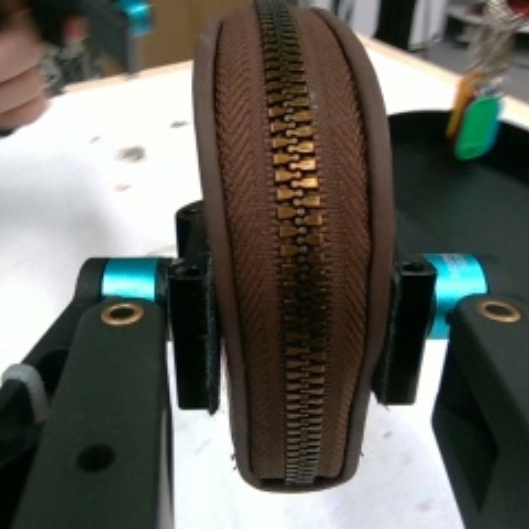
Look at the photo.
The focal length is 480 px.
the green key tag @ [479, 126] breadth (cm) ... 2.9
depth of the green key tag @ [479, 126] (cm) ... 34.8
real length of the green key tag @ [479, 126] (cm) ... 4.5
